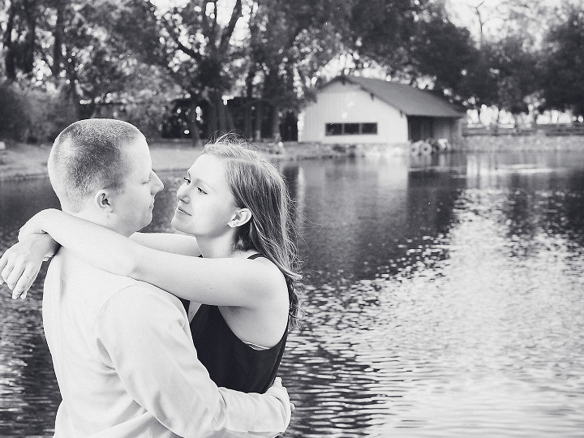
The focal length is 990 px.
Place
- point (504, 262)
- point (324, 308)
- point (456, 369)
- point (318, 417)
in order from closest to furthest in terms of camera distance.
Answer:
1. point (318, 417)
2. point (456, 369)
3. point (324, 308)
4. point (504, 262)

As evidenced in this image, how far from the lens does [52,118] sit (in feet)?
126

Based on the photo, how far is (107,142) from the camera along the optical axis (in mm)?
2233

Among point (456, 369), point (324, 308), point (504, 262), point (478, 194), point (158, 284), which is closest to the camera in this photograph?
point (158, 284)

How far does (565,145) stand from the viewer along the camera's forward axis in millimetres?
58296

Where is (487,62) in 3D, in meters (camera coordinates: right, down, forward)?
(12.33, -9.88, 62.98)

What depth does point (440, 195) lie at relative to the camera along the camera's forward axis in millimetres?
22635

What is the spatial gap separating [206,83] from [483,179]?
65.9 ft

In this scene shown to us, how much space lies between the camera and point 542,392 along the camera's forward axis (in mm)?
6310

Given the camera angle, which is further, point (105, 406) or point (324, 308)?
point (324, 308)

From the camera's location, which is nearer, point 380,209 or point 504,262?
point 504,262

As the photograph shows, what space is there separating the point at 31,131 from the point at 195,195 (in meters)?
35.9

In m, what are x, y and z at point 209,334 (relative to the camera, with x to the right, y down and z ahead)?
(-0.21, 0.29, 2.49)

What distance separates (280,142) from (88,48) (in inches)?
483

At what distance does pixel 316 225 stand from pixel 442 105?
1821 inches

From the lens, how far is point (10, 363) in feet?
23.4

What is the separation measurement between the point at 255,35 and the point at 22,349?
39.0 metres

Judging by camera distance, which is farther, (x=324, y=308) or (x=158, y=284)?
(x=324, y=308)

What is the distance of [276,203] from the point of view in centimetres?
266

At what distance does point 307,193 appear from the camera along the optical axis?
926 inches

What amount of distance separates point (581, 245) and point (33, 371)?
8.81 m

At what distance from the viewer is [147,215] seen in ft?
7.92

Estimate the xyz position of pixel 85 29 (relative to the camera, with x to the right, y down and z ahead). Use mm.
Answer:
(-8803, -8077, 42259)
